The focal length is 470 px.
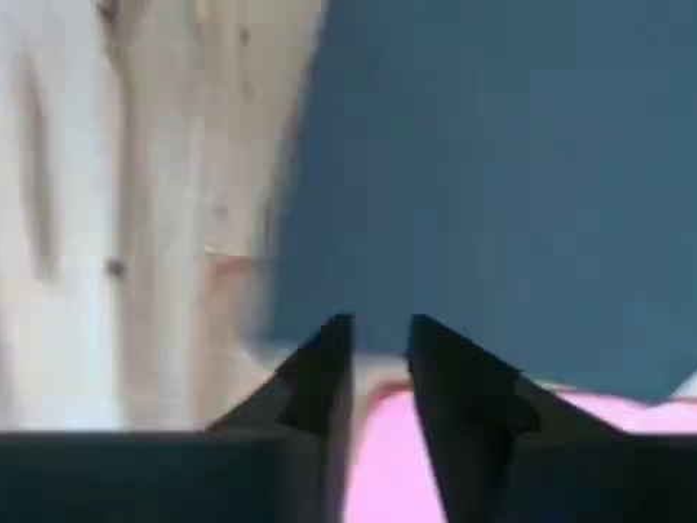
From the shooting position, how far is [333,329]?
3.76 inches

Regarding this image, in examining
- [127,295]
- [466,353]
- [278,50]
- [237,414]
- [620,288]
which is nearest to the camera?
[237,414]

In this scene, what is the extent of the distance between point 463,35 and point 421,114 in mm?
34

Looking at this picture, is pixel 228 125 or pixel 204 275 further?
pixel 204 275

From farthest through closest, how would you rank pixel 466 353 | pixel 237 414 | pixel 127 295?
pixel 127 295 > pixel 466 353 > pixel 237 414

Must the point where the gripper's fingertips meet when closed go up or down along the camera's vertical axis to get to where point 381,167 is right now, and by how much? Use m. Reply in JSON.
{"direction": "up", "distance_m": 0.060}

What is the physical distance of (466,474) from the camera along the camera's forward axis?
76 millimetres

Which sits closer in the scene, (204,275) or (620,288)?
(204,275)

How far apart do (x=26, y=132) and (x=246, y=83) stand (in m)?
0.09

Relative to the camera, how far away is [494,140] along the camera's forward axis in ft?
0.69

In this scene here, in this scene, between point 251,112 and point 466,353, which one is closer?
point 466,353

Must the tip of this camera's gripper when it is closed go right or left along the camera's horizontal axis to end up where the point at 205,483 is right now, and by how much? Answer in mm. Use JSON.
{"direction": "left", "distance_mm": 19}

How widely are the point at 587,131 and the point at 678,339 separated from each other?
0.536 ft

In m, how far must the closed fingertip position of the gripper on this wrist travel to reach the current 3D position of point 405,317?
0.14

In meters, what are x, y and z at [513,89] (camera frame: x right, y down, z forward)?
(0.070, -0.073, 0.201)

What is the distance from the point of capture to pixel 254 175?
203 mm

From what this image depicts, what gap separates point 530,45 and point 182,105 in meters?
0.14

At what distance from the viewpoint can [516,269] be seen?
24.8 cm

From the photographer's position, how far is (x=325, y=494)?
0.200 ft

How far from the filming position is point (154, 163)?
0.19 metres

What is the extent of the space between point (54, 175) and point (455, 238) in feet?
0.59

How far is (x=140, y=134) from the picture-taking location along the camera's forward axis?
0.614 ft

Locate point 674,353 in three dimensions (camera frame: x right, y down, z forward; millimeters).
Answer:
(207, 58, 299)

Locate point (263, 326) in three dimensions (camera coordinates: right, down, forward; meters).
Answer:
(-0.044, 0.033, 0.242)

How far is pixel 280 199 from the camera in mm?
210

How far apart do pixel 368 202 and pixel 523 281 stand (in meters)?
0.10

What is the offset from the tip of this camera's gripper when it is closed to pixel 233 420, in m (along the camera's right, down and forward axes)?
(-0.024, 0.002, -0.049)
